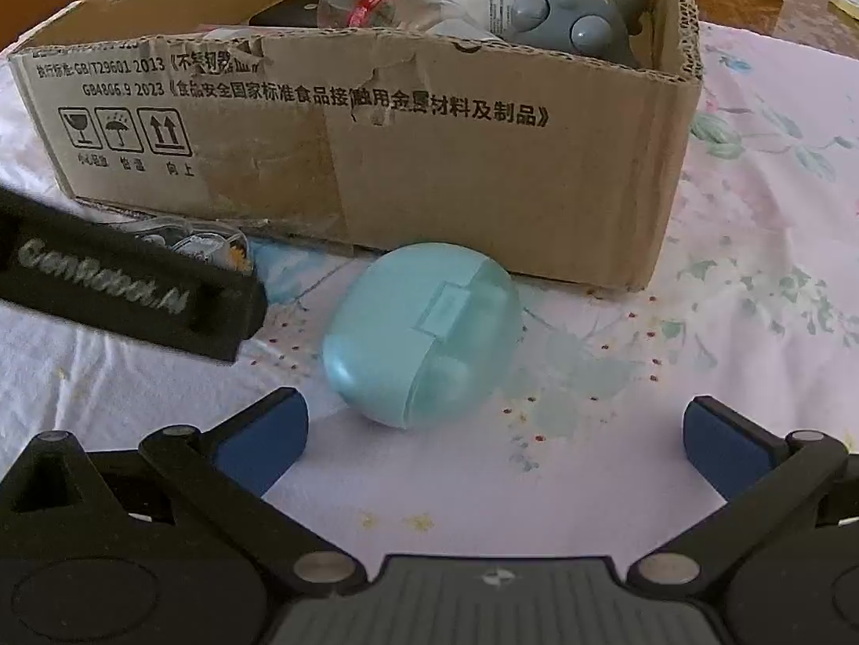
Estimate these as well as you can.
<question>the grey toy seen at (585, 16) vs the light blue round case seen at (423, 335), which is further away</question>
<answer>The grey toy</answer>
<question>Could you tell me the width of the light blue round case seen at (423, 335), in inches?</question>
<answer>About 1.8 in</answer>
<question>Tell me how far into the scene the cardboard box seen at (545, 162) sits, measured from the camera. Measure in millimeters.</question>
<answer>About 147 mm</answer>
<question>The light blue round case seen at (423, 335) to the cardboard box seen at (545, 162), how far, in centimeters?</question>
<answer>About 5.3 cm</answer>
